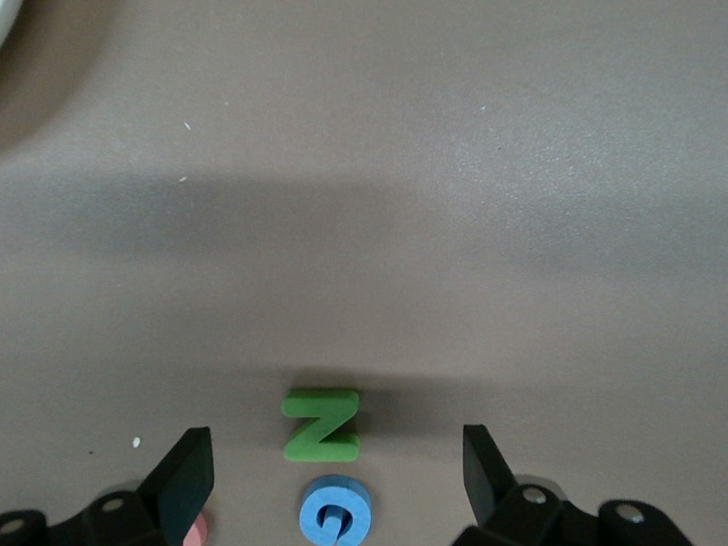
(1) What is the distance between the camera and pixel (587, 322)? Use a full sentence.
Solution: Relative to the camera, pixel (587, 322) sits at a depth of 179mm.
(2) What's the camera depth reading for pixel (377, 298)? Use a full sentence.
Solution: Pixel (377, 298) sits 178mm from the camera.
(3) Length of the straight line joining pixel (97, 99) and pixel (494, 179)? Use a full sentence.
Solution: The distance from pixel (97, 99) to pixel (494, 179) is 154mm.
